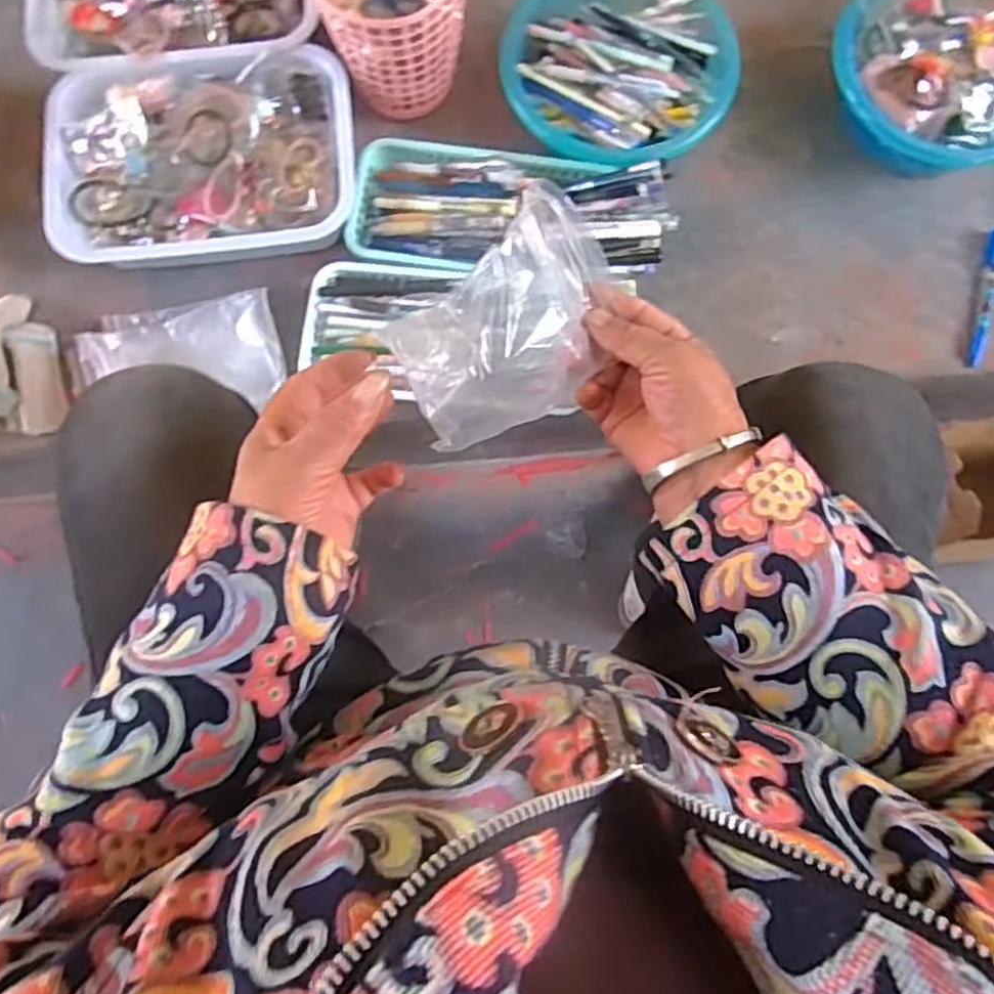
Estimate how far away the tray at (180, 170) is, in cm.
74.0
